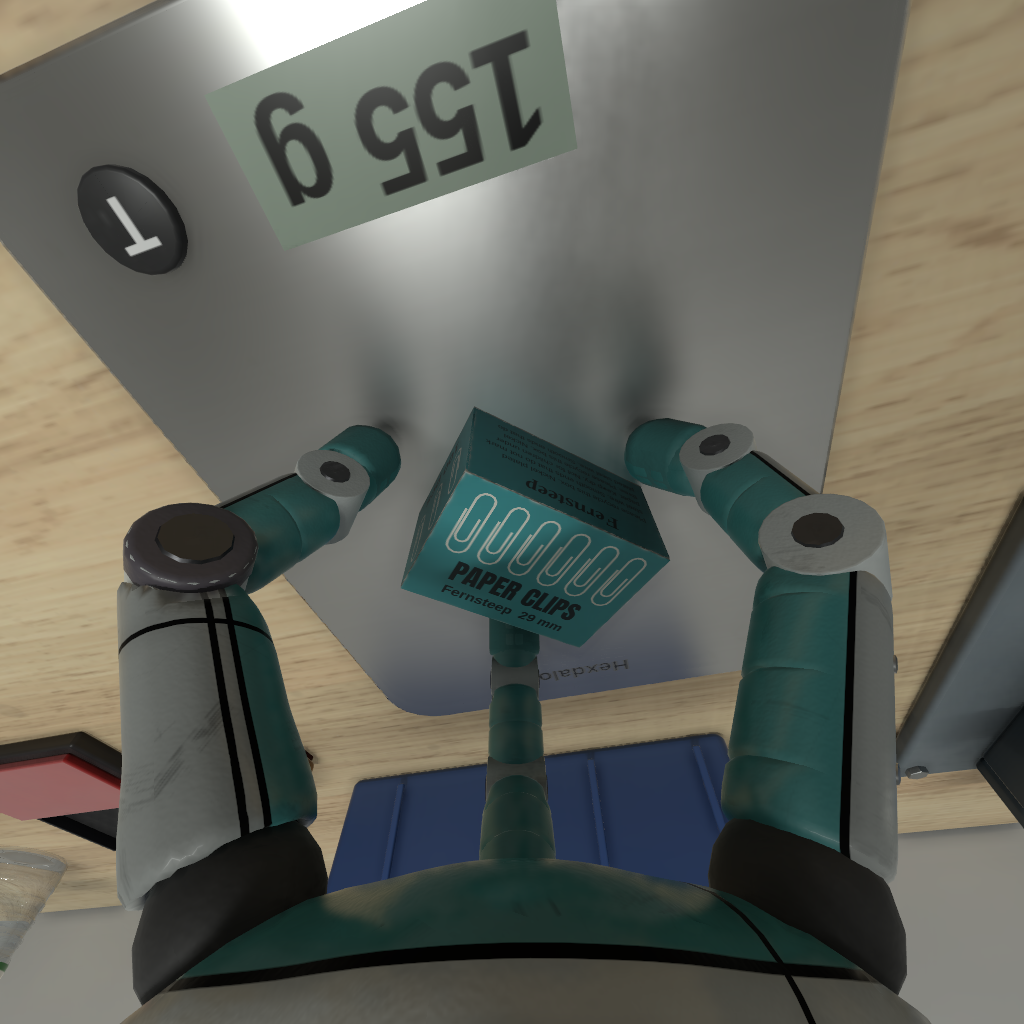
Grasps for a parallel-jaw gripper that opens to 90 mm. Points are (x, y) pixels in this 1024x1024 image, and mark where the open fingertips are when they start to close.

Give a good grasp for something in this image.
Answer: [[383, 504], [679, 489]]

